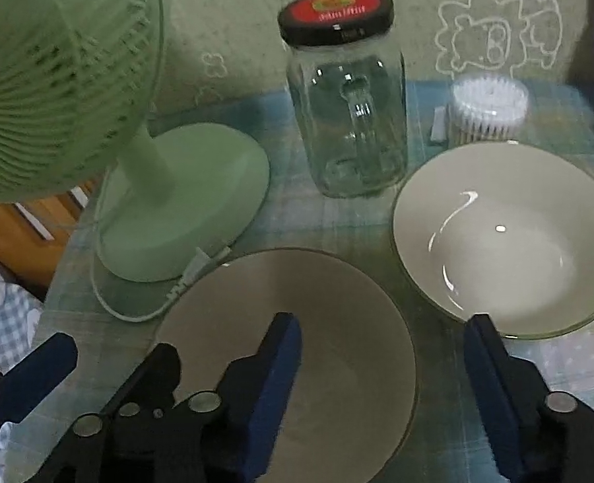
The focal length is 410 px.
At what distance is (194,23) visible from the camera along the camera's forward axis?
33.9 centimetres

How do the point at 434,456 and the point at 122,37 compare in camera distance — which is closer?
the point at 122,37

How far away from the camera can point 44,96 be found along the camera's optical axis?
0.459ft

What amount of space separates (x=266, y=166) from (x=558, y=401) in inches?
11.94

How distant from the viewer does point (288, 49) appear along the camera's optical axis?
0.752 ft

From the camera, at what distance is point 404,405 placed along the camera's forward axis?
14.4 cm

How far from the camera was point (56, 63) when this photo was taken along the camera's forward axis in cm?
13.1

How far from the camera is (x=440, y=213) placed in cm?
21.5

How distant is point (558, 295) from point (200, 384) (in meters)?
0.195

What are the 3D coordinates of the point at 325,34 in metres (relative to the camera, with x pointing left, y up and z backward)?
(-0.012, 0.113, -0.202)

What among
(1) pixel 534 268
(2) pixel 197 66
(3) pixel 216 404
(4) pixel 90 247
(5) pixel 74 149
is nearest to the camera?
(3) pixel 216 404

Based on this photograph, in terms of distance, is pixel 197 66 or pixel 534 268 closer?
pixel 534 268

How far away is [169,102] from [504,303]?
1.256ft

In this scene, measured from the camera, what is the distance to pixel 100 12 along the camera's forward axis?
0.423 feet

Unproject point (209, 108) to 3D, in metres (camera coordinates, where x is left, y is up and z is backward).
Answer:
(0.097, 0.138, -0.411)

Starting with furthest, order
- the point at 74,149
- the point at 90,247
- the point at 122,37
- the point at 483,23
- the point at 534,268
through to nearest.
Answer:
the point at 90,247
the point at 483,23
the point at 534,268
the point at 74,149
the point at 122,37

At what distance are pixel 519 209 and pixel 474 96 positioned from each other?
84 millimetres

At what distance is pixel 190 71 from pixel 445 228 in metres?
0.306

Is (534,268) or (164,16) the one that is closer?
(164,16)

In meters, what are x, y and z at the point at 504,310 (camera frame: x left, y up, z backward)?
(-0.113, -0.040, -0.201)

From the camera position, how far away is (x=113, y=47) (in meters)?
0.146

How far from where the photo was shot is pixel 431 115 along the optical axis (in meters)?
0.334

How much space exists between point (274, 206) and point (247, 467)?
25.9cm
